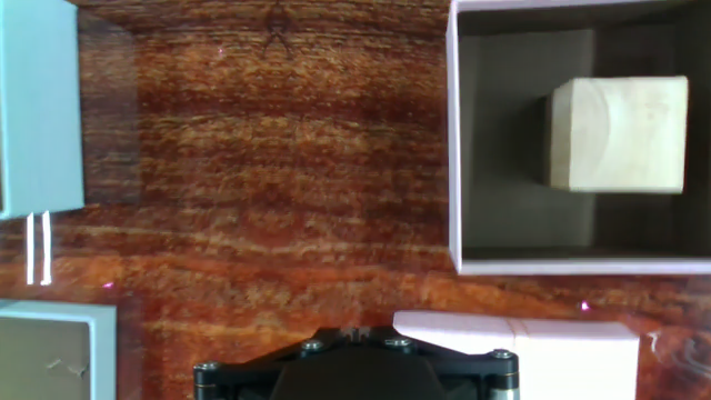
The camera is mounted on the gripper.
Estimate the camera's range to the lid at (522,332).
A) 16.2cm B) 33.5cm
B) 33.5cm
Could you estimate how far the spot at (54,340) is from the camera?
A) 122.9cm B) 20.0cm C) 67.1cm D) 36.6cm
D) 36.6cm
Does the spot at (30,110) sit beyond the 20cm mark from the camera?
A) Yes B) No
A) Yes
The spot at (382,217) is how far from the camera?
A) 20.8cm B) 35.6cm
B) 35.6cm
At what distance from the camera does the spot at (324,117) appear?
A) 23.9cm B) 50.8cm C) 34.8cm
C) 34.8cm
